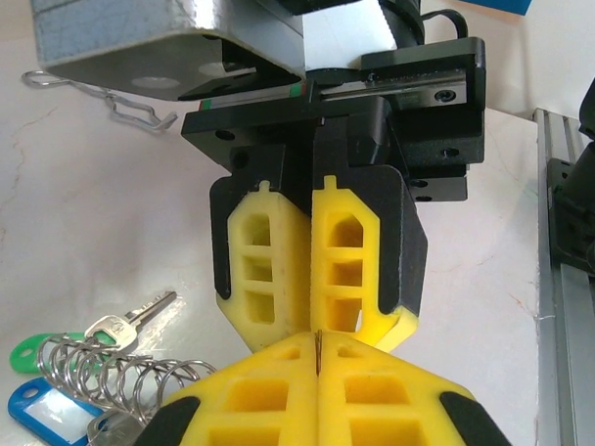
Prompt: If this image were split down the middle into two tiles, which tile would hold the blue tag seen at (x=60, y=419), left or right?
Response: left

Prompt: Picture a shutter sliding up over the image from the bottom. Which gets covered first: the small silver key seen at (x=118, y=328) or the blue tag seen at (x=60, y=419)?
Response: the blue tag

